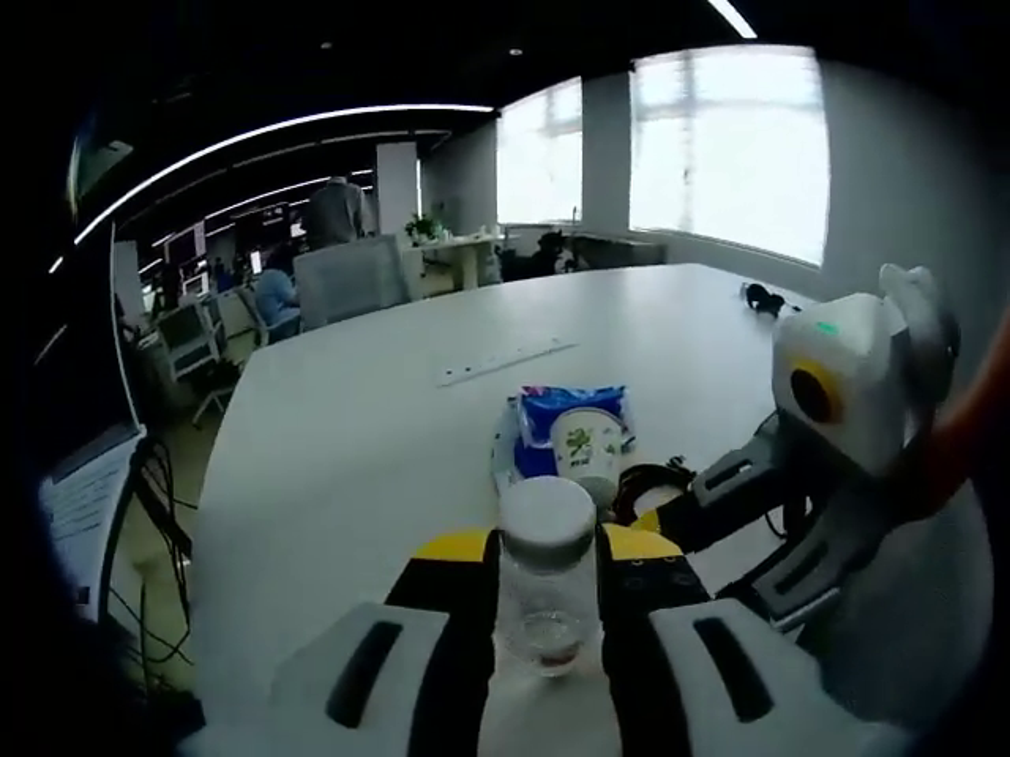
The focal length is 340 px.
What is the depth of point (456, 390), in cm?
51.8
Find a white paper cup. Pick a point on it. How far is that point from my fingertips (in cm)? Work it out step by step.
Where the fingertips would meet: pixel (530, 517), depth ≈ 12.4 cm
White paper cup: pixel (584, 432), depth ≈ 30.7 cm
Ahead = object depth - fingertip depth = 30.7 - 12.4 = 18.3 cm
Right of the fingertips ≈ 4.7 cm
Down from the fingertips ≈ -1.0 cm
Total distance = √(ahead² + right² + down²) = √(18.3² + 4.7² + (-1.0)²) = 18.9 cm
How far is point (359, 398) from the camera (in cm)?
50.1
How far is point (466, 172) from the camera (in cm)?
435.5
